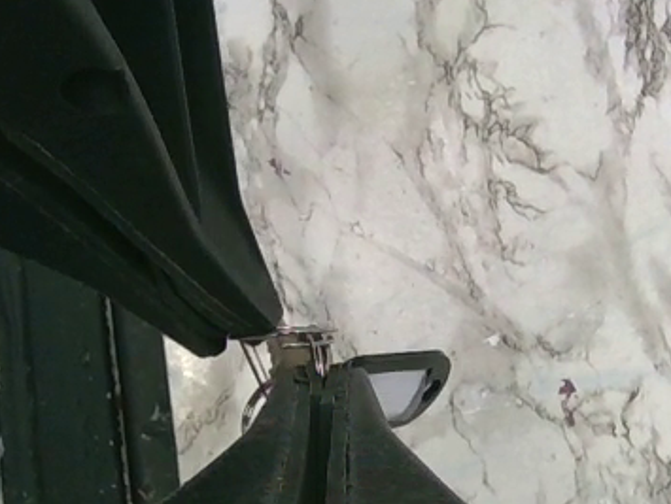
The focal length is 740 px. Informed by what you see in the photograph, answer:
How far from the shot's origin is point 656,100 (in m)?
0.422

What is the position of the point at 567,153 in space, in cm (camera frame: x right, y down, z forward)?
(13.2, -5.5, 41.8)

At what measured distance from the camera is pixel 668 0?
43.8 centimetres

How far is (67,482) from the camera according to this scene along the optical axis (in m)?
0.389

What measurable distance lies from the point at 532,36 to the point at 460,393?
213mm

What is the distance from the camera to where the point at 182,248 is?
0.425 ft

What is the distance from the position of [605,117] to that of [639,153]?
0.092 feet

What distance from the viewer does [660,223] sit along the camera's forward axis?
1.326 feet

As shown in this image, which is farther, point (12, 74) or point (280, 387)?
point (280, 387)

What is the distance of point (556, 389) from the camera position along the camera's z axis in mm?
385

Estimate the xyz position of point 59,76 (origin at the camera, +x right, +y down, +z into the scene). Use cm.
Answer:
(-3.4, -2.1, 9.3)

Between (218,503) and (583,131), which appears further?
(583,131)

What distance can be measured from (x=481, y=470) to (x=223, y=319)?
26.7cm

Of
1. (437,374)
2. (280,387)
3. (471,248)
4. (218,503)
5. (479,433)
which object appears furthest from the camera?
(471,248)

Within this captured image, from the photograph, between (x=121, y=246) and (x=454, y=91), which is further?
(x=454, y=91)

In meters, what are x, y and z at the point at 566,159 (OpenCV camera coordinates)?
(0.130, -0.052, 0.417)

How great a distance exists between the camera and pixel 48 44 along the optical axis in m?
0.087

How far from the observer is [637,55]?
0.430m

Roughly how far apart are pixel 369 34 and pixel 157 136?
0.352 meters

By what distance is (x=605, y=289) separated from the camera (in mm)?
397

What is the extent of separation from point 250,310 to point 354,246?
262 millimetres

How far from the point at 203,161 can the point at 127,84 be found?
0.056 metres

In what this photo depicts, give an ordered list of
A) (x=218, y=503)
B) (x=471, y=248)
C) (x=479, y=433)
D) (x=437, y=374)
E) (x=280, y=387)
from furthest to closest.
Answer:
(x=471, y=248) > (x=479, y=433) > (x=437, y=374) > (x=280, y=387) > (x=218, y=503)
